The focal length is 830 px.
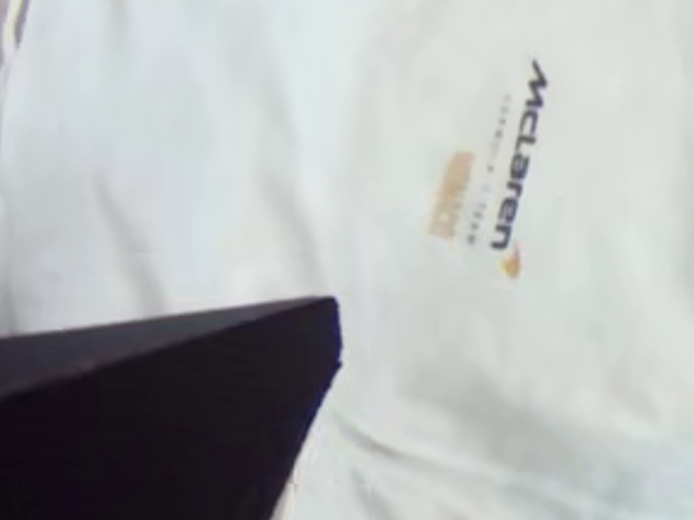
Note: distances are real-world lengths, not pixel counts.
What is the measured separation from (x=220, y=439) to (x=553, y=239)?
0.246 meters

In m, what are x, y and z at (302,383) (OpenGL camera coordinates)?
(-0.006, -0.015, -0.103)

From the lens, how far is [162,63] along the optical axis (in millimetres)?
440

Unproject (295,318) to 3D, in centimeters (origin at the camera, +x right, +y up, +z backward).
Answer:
(-0.6, -0.7, -10.1)

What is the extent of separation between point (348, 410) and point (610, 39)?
0.616ft

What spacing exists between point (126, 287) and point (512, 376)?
0.741ft

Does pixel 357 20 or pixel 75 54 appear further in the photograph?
pixel 75 54

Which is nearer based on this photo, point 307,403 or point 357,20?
point 307,403

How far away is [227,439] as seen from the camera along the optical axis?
8.9 cm

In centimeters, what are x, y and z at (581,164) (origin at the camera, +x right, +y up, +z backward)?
(9.0, 3.6, -30.8)

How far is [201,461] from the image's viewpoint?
3.32 inches

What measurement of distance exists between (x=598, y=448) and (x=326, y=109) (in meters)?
0.193

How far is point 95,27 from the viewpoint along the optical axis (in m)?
0.480

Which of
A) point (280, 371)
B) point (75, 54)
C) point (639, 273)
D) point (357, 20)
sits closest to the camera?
point (280, 371)

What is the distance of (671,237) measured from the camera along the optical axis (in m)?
0.287

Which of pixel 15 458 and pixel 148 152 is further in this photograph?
pixel 148 152

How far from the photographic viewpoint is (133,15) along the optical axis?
0.456 metres

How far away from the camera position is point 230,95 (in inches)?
16.31

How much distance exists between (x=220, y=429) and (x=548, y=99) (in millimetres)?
263

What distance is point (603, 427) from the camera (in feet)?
0.963

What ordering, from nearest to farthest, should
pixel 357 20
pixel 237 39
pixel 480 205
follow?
1. pixel 480 205
2. pixel 357 20
3. pixel 237 39

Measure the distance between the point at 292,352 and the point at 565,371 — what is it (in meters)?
0.226

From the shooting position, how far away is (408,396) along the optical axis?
34.1 centimetres
